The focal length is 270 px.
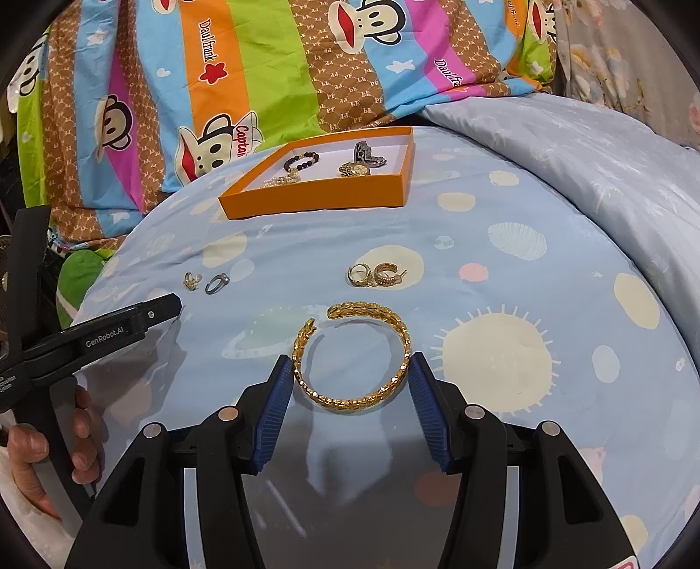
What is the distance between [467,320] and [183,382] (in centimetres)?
18.3

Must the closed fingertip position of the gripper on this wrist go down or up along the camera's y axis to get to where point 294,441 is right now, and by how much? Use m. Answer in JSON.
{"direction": "down", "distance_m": 0.035}

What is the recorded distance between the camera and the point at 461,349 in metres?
0.131

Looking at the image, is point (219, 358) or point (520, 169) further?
point (520, 169)

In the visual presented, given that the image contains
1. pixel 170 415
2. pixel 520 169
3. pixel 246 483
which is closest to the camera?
pixel 246 483

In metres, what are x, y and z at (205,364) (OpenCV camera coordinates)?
(-0.096, 0.046, 0.155)

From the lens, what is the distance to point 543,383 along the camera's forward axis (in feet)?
0.347

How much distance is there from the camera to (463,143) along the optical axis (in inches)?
13.63

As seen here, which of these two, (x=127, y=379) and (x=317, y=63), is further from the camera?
(x=317, y=63)

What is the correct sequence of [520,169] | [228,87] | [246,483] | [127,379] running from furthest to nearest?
1. [228,87]
2. [520,169]
3. [127,379]
4. [246,483]

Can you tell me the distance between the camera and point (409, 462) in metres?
0.100

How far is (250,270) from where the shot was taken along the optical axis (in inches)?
8.37

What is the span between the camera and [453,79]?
1.467ft

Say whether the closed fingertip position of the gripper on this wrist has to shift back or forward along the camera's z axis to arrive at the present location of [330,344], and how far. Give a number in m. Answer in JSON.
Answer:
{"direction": "forward", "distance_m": 0.021}

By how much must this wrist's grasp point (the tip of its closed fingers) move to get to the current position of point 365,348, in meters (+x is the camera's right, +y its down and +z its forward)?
(0.007, -0.008, 0.015)

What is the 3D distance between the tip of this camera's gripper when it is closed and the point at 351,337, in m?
0.025

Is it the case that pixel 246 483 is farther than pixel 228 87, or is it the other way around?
pixel 228 87

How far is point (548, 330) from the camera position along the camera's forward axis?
0.124m

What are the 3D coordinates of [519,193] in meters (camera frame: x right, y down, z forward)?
(0.168, -0.102, 0.220)

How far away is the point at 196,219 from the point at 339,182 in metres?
0.227

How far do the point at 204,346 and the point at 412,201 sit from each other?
0.694ft

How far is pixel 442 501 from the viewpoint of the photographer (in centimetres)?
8.4

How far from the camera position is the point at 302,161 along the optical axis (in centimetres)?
39.5

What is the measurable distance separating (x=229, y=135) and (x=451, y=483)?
25.79 inches

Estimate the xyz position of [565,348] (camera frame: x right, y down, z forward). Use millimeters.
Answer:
(118, 30, 113)

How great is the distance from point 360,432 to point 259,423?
5.8 centimetres
